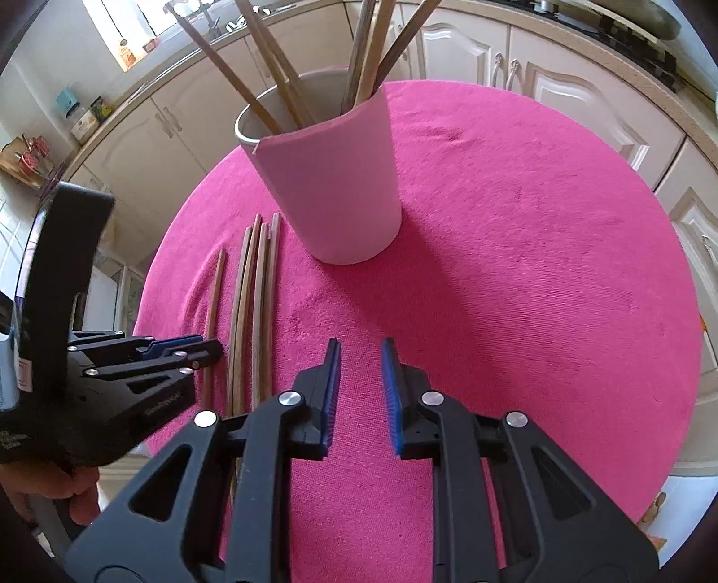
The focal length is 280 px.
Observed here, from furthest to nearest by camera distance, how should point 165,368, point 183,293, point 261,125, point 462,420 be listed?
point 183,293 → point 261,125 → point 165,368 → point 462,420

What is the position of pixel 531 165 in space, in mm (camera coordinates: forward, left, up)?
(205, -156, 102)

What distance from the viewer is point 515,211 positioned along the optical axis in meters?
0.186

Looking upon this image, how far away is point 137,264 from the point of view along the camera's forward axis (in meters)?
1.183

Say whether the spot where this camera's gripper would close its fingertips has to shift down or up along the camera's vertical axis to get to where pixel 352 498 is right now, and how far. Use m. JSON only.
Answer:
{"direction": "down", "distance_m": 0.094}

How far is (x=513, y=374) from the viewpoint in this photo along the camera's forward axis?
0.139 metres

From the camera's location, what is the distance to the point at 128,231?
1.011m

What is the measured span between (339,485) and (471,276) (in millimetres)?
155

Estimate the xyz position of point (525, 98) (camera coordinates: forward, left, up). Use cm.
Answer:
(25.7, -21.4, 23.2)

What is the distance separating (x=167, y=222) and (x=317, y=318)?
1386mm

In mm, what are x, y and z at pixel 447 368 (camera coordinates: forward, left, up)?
(150, -50, -54)

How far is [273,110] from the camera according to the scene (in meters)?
0.139

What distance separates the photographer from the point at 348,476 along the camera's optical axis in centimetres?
13.1

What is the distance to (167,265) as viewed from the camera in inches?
9.25

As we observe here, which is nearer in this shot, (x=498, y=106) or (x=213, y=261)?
(x=213, y=261)

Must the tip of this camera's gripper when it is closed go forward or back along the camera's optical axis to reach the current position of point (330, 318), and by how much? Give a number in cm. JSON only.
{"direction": "forward", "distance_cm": 4.9}

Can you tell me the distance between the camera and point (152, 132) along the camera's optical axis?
2.514ft

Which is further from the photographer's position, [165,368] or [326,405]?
[165,368]

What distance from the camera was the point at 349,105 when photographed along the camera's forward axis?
13.4 cm

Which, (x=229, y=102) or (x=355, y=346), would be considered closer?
(x=355, y=346)

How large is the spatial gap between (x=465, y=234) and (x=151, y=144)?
1.242 m

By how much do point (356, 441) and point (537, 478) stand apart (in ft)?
0.388

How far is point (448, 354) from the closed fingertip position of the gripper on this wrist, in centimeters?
5.7

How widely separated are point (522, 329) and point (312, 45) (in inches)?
48.75

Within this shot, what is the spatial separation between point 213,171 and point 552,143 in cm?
39.1

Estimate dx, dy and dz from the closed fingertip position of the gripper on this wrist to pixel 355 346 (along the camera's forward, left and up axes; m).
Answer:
(0.038, 0.005, -0.007)

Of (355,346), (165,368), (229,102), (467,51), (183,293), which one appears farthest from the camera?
(229,102)
